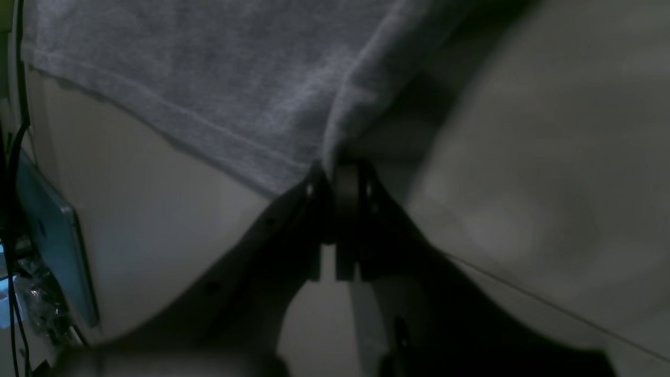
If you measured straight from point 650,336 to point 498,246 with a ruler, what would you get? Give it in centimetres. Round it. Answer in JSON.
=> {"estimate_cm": 5}
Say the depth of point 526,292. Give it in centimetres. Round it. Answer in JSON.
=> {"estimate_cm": 10}
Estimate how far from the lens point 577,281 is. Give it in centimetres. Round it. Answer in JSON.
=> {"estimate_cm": 9}
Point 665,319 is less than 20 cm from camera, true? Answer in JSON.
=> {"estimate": true}
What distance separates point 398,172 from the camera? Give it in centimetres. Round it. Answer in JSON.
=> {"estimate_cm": 11}
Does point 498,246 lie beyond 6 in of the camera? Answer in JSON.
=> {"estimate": false}
